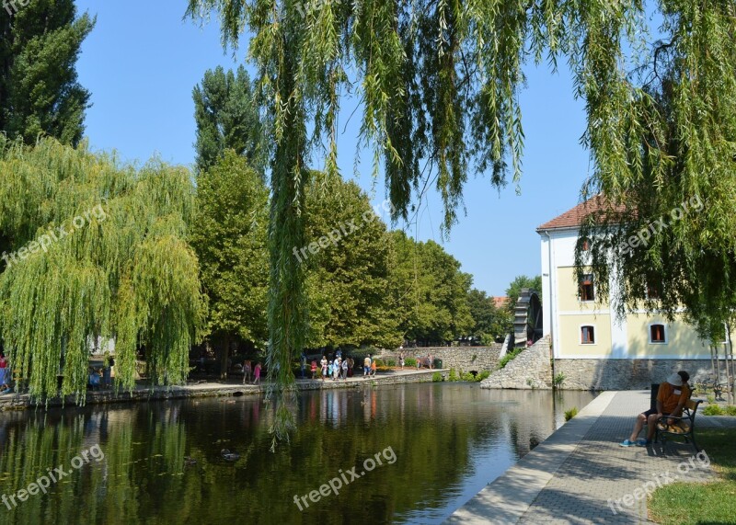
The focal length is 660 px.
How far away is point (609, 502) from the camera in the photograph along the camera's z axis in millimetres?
7664

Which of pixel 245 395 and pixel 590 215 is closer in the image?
pixel 590 215

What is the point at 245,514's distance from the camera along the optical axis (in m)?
9.01

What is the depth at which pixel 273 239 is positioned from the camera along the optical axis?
21.3 ft

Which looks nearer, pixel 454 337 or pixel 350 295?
pixel 350 295

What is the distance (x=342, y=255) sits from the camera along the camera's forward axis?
130 feet

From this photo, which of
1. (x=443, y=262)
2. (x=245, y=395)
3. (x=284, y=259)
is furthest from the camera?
(x=443, y=262)

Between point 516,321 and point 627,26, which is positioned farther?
point 516,321

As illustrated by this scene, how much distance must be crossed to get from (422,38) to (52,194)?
16817 millimetres

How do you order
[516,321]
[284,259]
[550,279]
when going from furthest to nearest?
[516,321]
[550,279]
[284,259]

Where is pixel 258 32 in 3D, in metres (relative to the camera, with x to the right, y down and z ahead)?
(-1.08, -2.28, 6.51)

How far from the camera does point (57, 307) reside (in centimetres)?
1895

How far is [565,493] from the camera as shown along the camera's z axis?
8289 mm

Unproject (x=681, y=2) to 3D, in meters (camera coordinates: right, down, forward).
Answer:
(3.62, -3.01, 7.58)

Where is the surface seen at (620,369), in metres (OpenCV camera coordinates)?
(12.71, 5.37, 33.06)

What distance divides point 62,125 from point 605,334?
95.9 feet

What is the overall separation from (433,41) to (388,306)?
36610 mm

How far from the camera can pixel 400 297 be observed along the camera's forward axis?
167ft

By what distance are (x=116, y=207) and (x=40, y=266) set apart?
3.05m

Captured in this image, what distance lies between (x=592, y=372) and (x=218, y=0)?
31.2m

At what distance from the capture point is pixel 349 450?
14.4m

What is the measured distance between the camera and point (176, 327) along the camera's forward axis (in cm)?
2233

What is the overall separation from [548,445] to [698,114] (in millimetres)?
7338
